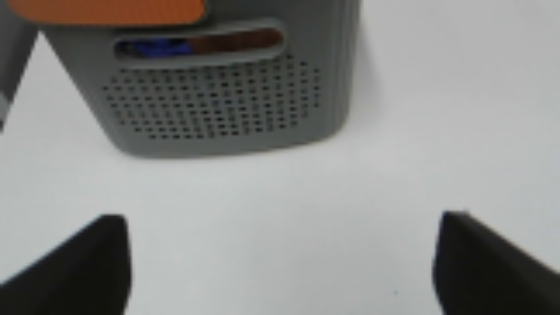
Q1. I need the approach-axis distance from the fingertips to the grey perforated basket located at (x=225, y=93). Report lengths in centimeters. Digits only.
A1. 26.3

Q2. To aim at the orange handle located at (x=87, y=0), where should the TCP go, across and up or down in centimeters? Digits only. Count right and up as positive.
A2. (-11.8, 3.5)

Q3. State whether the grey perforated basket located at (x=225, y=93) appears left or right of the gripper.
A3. left

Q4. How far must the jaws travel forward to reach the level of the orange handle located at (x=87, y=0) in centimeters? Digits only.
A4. 20.9

